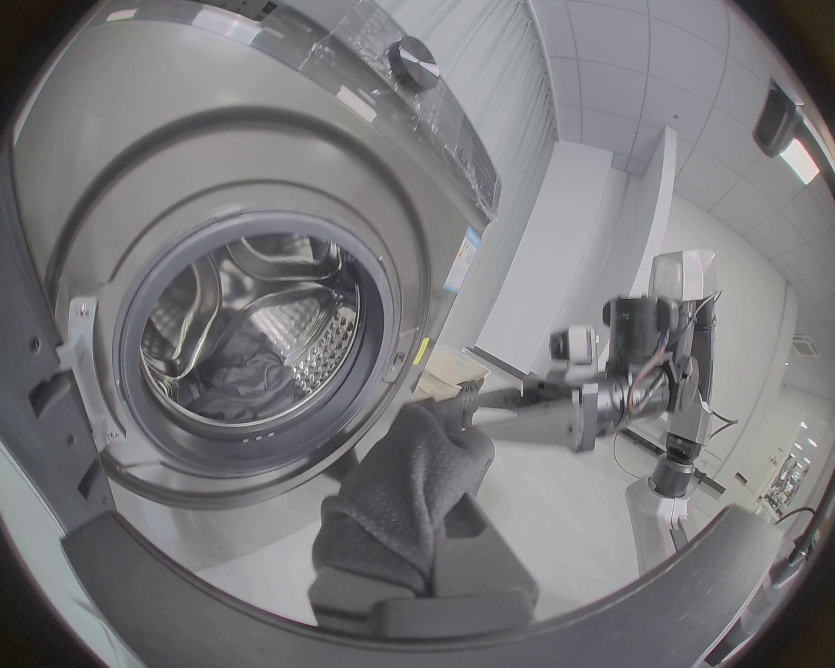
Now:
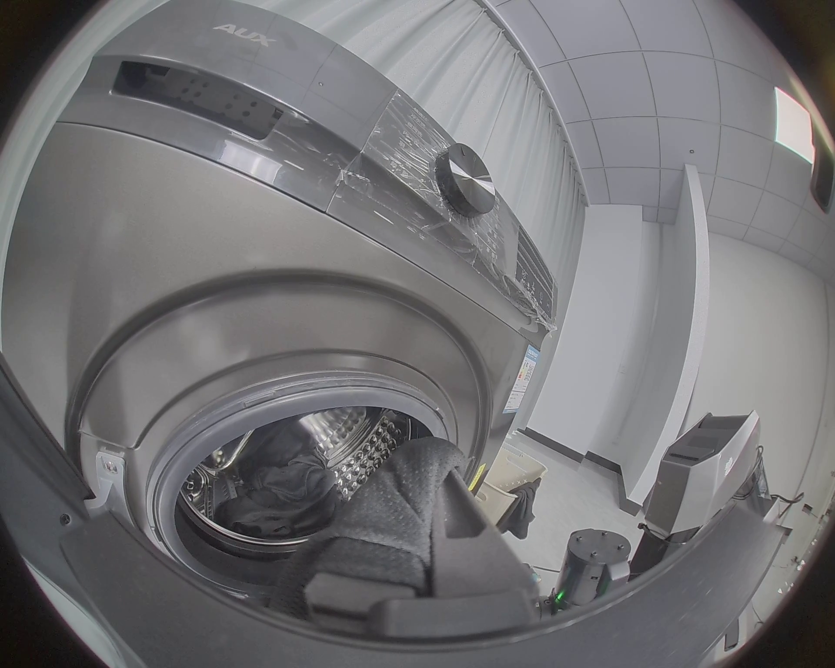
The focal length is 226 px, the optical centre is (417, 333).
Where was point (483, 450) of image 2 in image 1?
[426, 317]
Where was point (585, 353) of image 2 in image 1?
[534, 280]
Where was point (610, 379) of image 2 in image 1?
[555, 307]
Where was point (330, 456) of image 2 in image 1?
[287, 355]
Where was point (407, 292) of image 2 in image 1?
[356, 141]
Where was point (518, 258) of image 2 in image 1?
[460, 140]
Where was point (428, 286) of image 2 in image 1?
[374, 139]
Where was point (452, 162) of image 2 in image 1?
[402, 49]
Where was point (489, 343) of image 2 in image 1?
[429, 209]
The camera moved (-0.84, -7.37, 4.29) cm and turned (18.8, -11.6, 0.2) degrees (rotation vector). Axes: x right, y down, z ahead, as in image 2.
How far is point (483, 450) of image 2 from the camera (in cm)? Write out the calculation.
Same point in image 1: (426, 317)
Lens distortion: too large to triangulate
Depth ~ 30.8 cm
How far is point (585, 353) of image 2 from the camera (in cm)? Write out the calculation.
Same point in image 1: (534, 280)
Lens distortion: too large to triangulate
Depth ~ 195.1 cm
